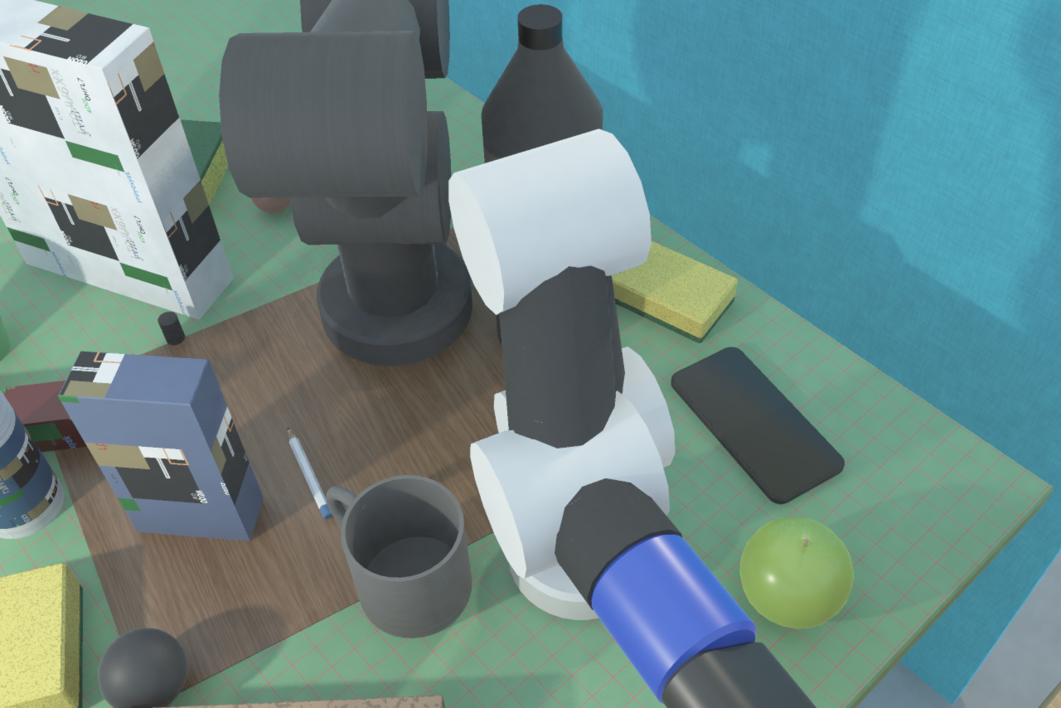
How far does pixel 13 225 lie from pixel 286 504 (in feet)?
1.286

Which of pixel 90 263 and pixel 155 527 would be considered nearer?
pixel 155 527

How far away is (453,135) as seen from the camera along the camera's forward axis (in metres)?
1.128

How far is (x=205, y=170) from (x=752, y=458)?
1.954 ft

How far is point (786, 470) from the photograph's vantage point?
0.834 m

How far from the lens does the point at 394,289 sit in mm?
888

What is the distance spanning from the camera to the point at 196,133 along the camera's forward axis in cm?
108.2

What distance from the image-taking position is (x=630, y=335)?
94.0 cm

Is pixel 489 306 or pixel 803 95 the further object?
pixel 803 95

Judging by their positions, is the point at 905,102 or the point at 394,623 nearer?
the point at 394,623

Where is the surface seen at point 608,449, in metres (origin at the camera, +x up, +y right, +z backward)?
(-0.052, 0.042, -0.581)

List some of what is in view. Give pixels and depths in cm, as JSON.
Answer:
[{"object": "box", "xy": [101, 161], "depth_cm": 84.4}]

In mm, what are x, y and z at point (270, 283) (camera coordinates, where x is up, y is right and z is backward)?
(65, -242, -992)

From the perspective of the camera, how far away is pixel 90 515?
2.729 ft

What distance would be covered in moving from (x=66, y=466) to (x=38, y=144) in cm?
26.1

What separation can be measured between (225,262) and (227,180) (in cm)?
15.1

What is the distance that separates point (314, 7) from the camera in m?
0.872

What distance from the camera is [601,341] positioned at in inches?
23.11
